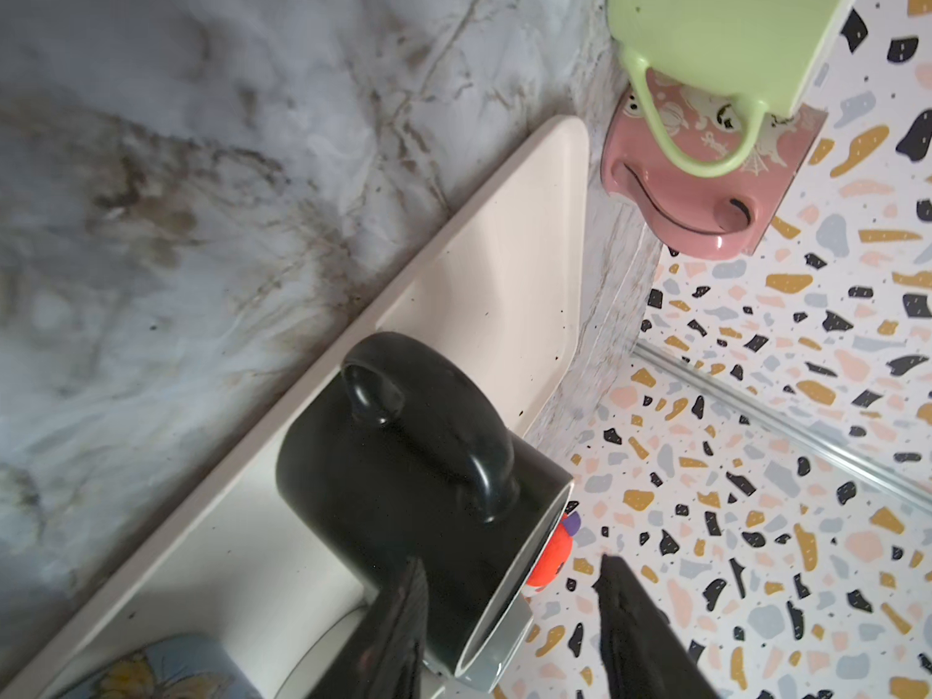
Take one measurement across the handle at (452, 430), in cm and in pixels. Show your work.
Physical size ≈ 6.4 cm
Endpoints: (351, 350), (514, 479)
Apparent size = sqrt((514 - 351)^2 + (479 - 350)^2) = 208 px
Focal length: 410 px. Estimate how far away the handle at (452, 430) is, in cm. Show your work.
Distance = focal length * physical size / apparent size = 410 * 6.4 / 208 = 12.6 cm
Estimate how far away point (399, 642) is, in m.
0.072
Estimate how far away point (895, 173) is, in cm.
44.2
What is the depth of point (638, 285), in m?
0.634
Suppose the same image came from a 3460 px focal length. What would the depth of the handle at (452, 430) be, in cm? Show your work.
Distance = focal length * physical size / apparent size = 3460 * 6.4 / 208 = 106.5 cm
